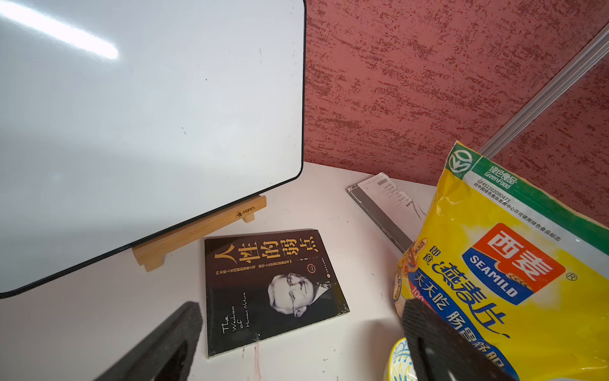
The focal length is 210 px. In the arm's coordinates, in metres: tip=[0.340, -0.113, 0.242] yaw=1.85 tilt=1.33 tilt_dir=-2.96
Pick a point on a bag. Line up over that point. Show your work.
Bag: pixel (504, 264)
Where the gripper would land: below the image
Error right in the image ≈ 0.269 m
Error up in the image ≈ 0.096 m
Image right, in the arm's axes = (cos(yaw), sin(yaw)) = (cos(1.85), sin(1.85)) = (-0.276, 0.961)
Image up, in the arm's axes = (-sin(yaw), cos(yaw)) = (-0.961, -0.276)
Move = error right × image right + error up × image up = 0.269 × (-0.276, 0.961) + 0.096 × (-0.961, -0.276) = (-0.167, 0.232) m
Goal = tip + move = (0.340, -0.113) + (-0.167, 0.232) = (0.173, 0.119) m
Length of the move = √((-0.167)² + 0.232²) = 0.286 m
Lined up before moving (within 0.02 m)? 0.286 ≥ 0.02, so no
